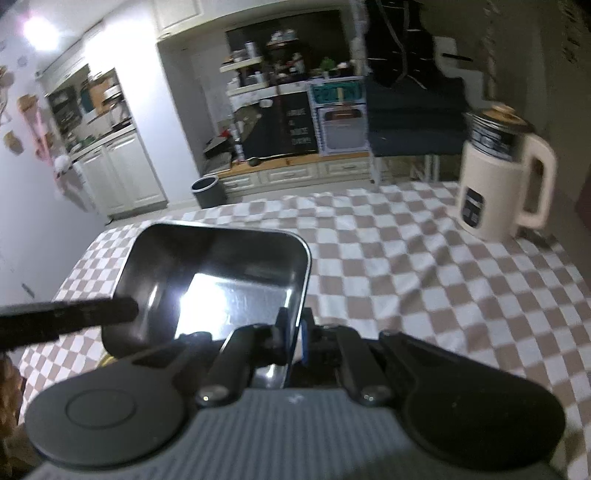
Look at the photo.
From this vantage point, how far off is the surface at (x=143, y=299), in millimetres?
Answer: It's about 177 millimetres away.
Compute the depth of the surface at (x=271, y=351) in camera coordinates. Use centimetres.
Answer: Its depth is about 9.7 centimetres.
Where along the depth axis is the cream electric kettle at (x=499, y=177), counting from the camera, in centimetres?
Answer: The camera is 33.8 centimetres from the cream electric kettle at (x=499, y=177).
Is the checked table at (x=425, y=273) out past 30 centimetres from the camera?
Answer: Yes
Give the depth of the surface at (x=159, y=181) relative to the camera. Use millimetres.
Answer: Estimated at 2265 millimetres.
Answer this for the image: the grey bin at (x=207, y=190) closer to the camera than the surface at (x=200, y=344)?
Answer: No
